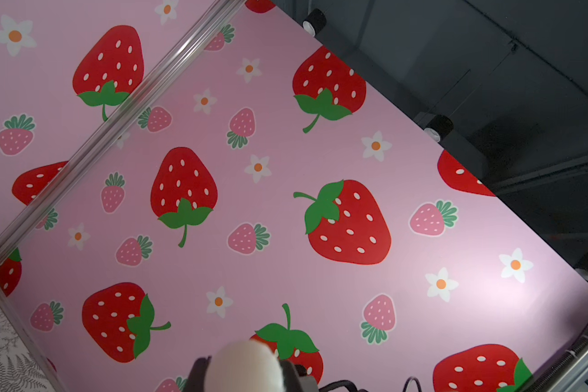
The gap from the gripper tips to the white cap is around 30 millimetres.
